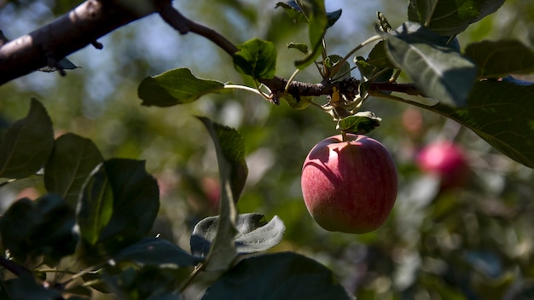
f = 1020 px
**Question:** The sunlit leaf at 432,63 is how far from the camera?
[a] 118.7 centimetres
[b] 64.5 centimetres
[c] 218.4 centimetres
**Answer:** [b] 64.5 centimetres

**Question:** Does the red apple at 349,183 have a width larger than 3 centimetres?
[a] Yes
[b] No
**Answer:** [a] Yes

**Question:** Figure out the length of the green leaf at 229,192.
[a] 4.9 centimetres
[b] 2.7 centimetres
[c] 9.1 centimetres
[d] 1.4 centimetres
**Answer:** [c] 9.1 centimetres

**Question:** How long is the leaf stem at 354,51, measured along its longest visible side?
[a] 4.8 centimetres
[b] 0.6 centimetres
[c] 2.3 centimetres
[d] 1.1 centimetres
**Answer:** [a] 4.8 centimetres

